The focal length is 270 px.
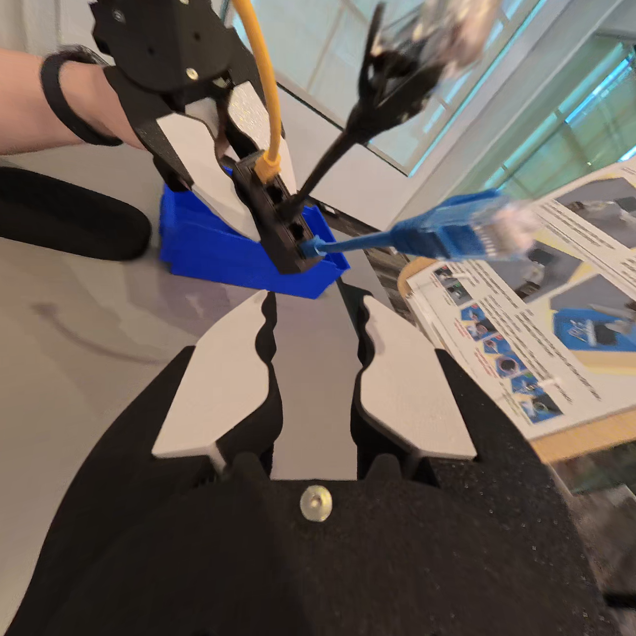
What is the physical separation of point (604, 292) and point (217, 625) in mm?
455

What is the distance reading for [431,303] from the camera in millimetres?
433

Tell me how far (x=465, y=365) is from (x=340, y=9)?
117.43 inches

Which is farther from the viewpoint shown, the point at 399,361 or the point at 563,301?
the point at 563,301

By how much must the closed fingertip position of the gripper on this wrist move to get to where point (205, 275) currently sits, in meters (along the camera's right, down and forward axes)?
(-0.172, -0.055, 0.266)

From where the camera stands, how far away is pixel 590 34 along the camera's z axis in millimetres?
2160

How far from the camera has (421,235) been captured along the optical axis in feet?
0.222

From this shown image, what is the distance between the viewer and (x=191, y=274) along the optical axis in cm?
40.0

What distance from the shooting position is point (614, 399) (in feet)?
0.913

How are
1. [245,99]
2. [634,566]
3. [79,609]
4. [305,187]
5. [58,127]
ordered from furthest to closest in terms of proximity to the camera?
[634,566] > [58,127] > [245,99] > [305,187] > [79,609]

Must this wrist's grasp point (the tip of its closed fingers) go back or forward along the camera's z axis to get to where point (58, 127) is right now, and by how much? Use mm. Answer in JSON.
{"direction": "forward", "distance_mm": 86}

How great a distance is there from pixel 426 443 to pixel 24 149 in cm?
40.0

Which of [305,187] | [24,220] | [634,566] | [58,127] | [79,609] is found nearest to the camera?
[79,609]

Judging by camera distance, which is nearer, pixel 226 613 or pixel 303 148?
pixel 226 613

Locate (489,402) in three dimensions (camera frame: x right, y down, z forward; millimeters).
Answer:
(47, 23, 73)

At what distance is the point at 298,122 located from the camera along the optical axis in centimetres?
250.2

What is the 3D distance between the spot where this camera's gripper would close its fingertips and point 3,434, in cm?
27.2

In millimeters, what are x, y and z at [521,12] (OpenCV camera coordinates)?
(1778, -2674, 2335)

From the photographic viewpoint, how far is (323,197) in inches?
122.37

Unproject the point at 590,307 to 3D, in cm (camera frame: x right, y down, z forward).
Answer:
(32.4, -1.2, 31.8)

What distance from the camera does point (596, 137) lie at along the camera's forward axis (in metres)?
3.453

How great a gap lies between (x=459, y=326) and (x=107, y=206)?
542 mm

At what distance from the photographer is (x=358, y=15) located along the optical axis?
6.935 feet

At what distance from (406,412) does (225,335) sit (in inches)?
2.55

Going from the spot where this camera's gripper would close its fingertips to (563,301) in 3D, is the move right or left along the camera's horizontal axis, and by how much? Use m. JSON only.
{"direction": "right", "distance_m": 0.309}

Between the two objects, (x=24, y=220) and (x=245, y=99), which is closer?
(x=245, y=99)

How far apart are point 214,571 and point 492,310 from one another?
1.416ft
